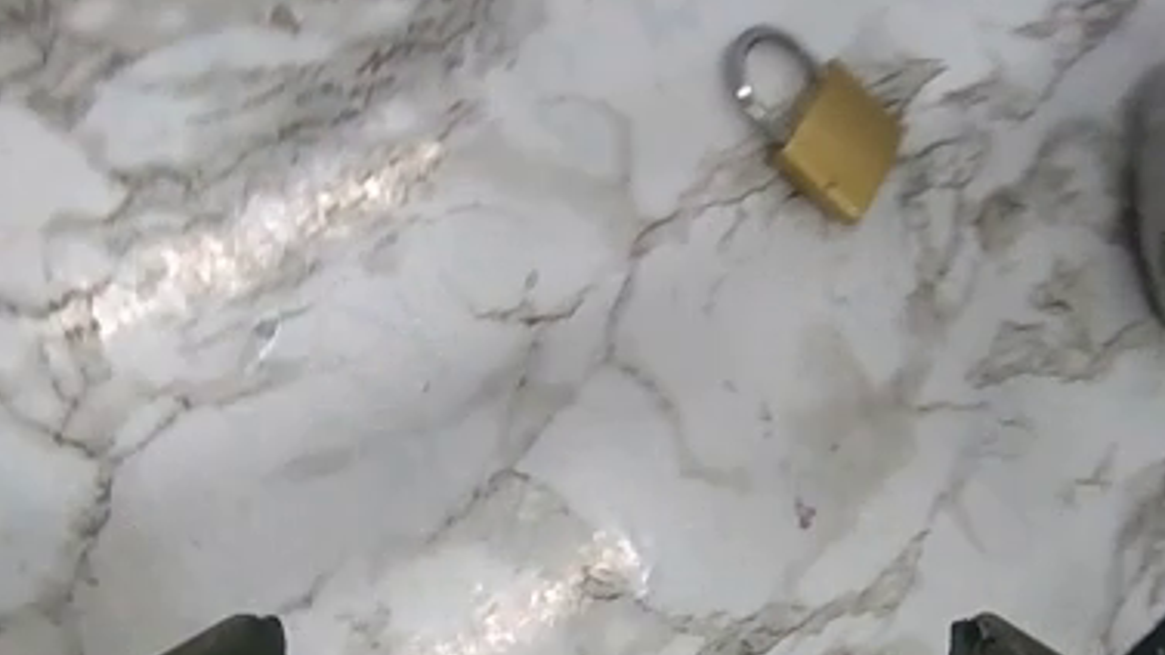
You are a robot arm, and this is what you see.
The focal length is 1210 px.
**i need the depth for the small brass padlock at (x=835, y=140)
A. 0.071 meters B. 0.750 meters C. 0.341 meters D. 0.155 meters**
C

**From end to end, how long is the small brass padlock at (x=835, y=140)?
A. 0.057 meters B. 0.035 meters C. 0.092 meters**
A

